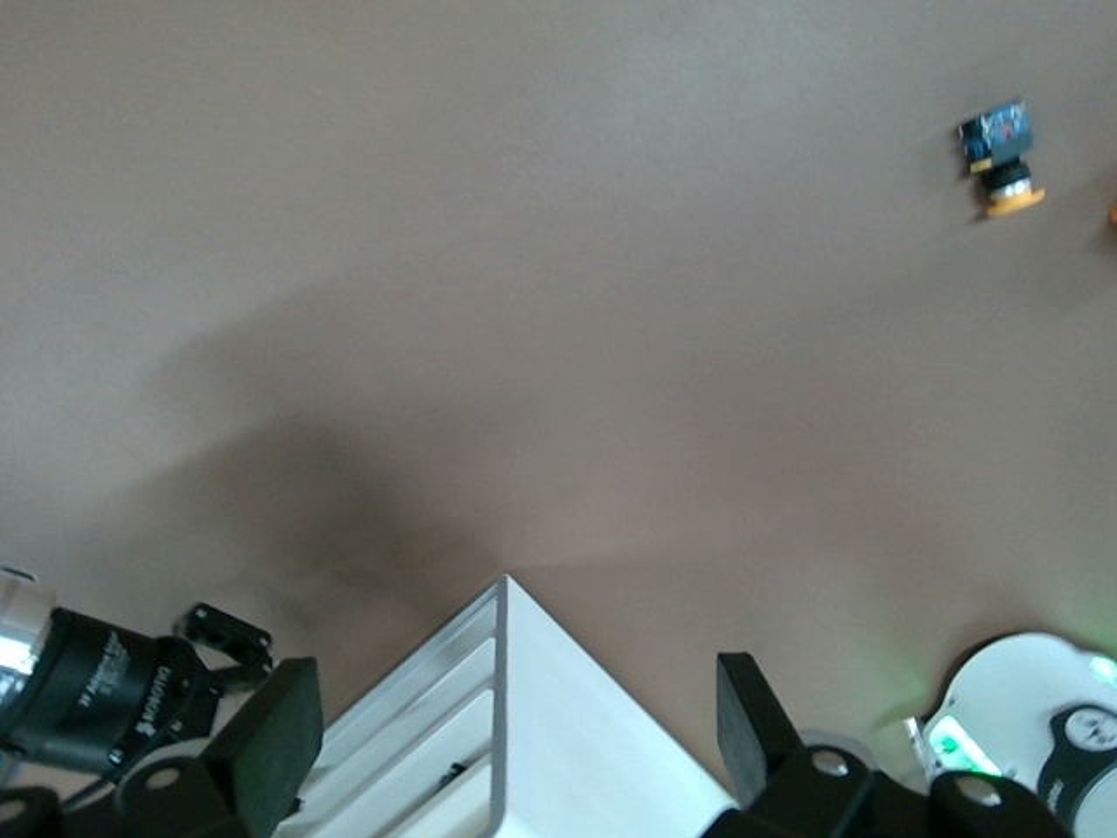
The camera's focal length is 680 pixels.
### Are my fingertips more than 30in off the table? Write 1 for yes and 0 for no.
0.

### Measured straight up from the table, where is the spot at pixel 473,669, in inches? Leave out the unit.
4.0

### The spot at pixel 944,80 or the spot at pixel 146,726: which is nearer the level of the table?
spot at pixel 944,80

